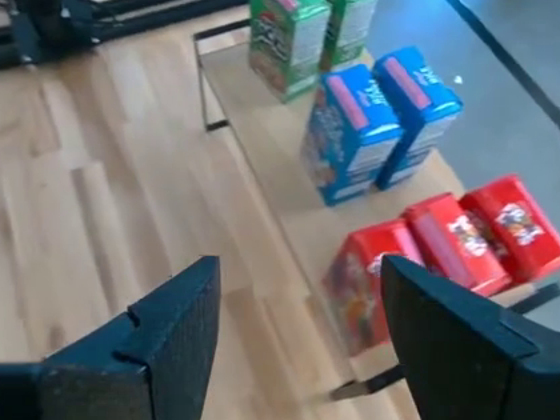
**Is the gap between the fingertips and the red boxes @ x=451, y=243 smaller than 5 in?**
Nope.

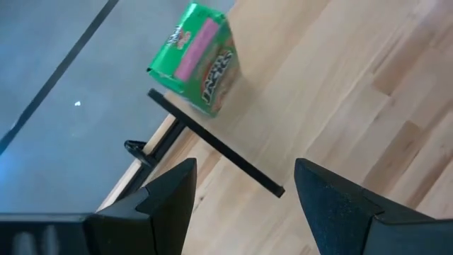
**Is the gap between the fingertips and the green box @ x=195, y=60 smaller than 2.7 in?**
Nope.

